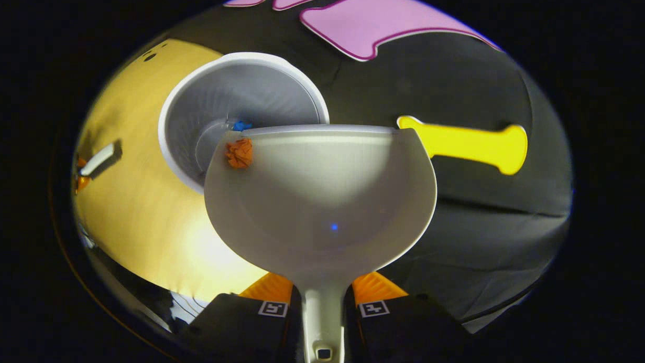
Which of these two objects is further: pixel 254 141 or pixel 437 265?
pixel 437 265

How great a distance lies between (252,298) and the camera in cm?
7.1

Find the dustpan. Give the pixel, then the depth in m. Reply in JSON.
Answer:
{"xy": [321, 205], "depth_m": 0.171}

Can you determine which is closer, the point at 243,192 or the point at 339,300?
the point at 339,300

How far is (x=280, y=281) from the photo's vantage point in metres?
0.096

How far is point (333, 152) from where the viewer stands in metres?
0.177

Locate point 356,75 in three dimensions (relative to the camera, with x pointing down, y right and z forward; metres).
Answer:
(-0.221, 0.061, 0.247)

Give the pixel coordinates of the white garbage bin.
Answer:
[237, 95]

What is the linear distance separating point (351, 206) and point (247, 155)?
130 mm

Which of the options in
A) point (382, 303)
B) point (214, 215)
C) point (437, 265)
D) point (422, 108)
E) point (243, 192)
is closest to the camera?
point (382, 303)

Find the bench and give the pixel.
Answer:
(137, 215)

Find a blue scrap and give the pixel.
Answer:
(242,125)

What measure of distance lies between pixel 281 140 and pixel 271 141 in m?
0.011

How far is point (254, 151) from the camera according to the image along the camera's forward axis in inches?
7.06

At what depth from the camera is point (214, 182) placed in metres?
0.140

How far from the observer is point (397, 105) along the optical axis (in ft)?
0.885

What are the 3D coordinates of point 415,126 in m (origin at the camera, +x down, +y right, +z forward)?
(-0.128, 0.188, 0.287)

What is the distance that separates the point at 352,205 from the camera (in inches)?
6.63

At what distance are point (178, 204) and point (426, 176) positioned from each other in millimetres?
401

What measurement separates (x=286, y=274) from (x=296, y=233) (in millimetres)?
57

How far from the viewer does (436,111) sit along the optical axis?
22.7 centimetres
